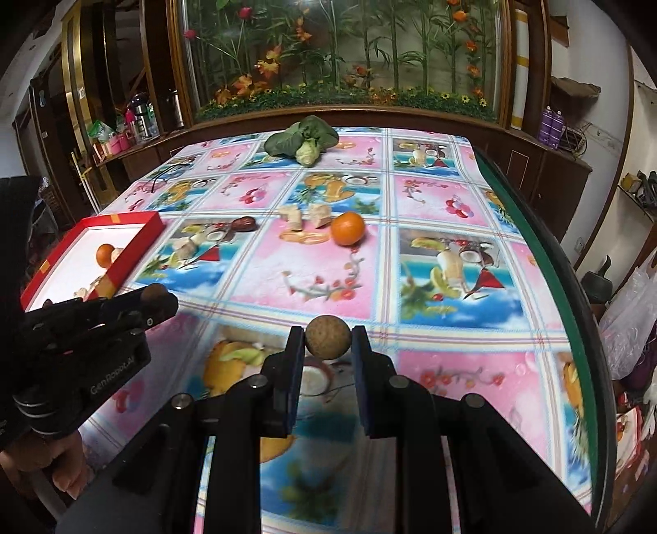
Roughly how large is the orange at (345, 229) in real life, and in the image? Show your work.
Real size ~ 3.4 cm
Edge pixels: (332, 236), (364, 221)
Size in pixels = sqrt((364 - 332)**2 + (236 - 221)**2) = 35 px
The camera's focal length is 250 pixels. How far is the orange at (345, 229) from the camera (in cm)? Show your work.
Distance from the camera = focal length * real size / size in pixels = 250 * 3.4 / 35 = 24.3 cm
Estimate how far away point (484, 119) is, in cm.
93.2
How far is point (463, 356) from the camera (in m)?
0.16
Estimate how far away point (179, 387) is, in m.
0.15
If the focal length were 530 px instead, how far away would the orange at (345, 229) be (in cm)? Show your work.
Distance from the camera = focal length * real size / size in pixels = 530 * 3.4 / 35 = 51.5 cm
